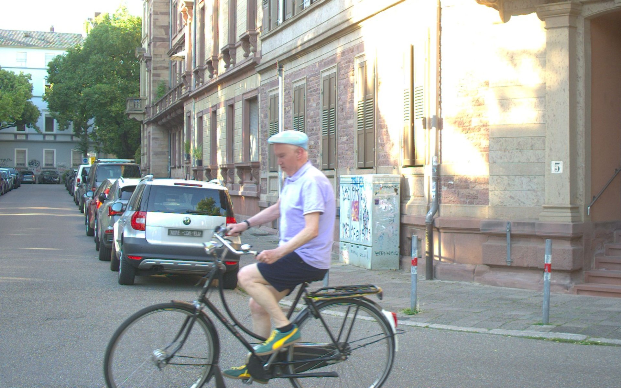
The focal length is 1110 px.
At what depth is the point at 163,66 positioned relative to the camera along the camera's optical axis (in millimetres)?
64069

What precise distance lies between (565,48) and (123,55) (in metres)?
65.5

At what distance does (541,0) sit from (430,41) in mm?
2599

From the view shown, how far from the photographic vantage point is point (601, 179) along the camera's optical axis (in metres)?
15.5

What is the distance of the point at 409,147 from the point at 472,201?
2.49 m

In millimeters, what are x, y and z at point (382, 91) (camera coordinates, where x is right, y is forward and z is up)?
(1376, 20678, 1826)

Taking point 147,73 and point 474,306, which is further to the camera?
point 147,73

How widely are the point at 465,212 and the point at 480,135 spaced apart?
3.92 feet

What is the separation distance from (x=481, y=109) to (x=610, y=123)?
194 centimetres

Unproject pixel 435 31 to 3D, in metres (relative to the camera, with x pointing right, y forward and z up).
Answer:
(2.05, 17.79, 2.54)

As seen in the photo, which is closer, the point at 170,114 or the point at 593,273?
the point at 593,273

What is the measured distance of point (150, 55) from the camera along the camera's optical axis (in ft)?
227

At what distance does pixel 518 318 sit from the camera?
42.7 ft

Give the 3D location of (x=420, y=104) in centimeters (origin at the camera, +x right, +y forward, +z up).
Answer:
(186, 1842, 142)

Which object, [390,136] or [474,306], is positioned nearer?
[474,306]

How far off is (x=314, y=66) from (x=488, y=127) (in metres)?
9.90

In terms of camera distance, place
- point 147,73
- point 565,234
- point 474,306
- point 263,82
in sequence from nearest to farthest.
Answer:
point 474,306 → point 565,234 → point 263,82 → point 147,73

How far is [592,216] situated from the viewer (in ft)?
50.3

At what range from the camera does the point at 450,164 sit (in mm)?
17176

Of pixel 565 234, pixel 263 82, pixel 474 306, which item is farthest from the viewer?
pixel 263 82

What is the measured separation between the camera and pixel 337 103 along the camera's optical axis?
2385 centimetres

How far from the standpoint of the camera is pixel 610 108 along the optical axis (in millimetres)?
15684

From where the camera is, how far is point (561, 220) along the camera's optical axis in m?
15.4
